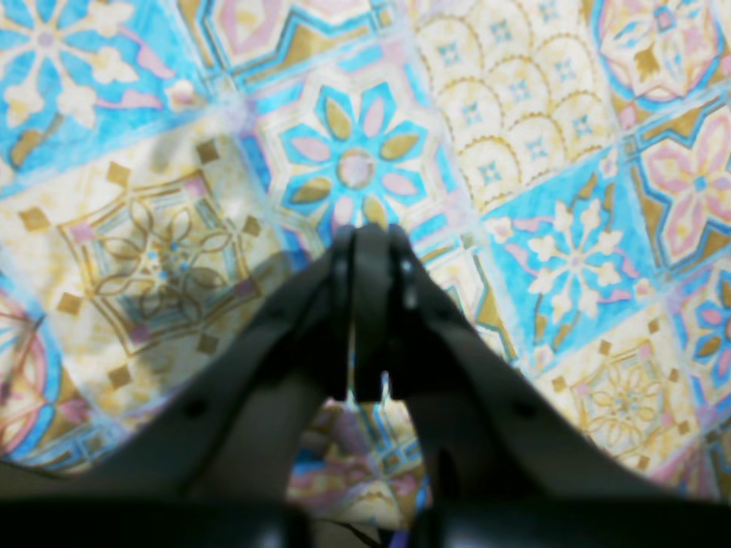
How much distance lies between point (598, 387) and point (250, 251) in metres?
0.20

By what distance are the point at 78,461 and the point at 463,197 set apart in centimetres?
19.6

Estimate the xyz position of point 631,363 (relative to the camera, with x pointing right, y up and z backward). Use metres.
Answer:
(0.149, -0.050, -0.228)

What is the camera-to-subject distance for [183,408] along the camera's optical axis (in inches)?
2.48

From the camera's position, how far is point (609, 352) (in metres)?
0.22

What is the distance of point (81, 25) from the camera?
15.3 centimetres

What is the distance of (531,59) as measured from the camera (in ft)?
0.66

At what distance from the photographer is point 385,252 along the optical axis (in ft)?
0.33

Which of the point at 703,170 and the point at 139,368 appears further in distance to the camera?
the point at 703,170

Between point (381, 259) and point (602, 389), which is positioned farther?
point (602, 389)

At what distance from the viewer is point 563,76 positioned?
0.20 m

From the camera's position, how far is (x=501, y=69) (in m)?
0.20

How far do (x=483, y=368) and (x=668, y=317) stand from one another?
22.1 centimetres

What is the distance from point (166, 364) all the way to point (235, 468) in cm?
12.3

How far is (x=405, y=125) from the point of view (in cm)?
18.6

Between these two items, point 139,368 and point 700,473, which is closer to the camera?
point 139,368

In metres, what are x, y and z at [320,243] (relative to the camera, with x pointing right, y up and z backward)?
(-0.019, 0.013, -0.180)
